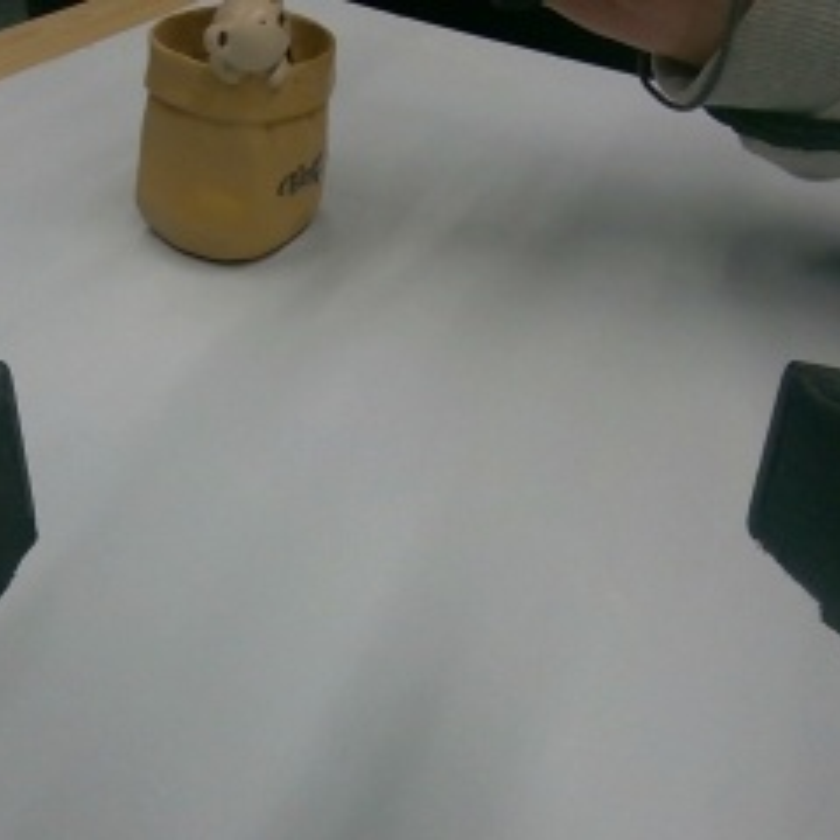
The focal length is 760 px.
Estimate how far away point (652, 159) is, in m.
0.441
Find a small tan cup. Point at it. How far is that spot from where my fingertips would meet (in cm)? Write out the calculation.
Where the fingertips would meet: at (404, 433), depth ≈ 11.2 cm
Small tan cup: at (232, 145), depth ≈ 28.4 cm
Ahead = object depth - fingertip depth = 28.4 - 11.2 = 17.2 cm
Right of the fingertips ≈ -4.9 cm
Down from the fingertips ≈ -10.5 cm
Total distance = √(ahead² + right² + down²) = √(17.2² + (-4.9)² + (-10.5)²) = 20.7 cm
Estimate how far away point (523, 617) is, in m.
0.211
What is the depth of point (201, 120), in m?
0.280
